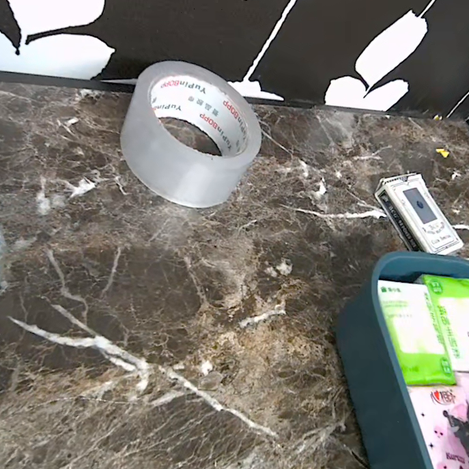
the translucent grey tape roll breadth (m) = 0.090
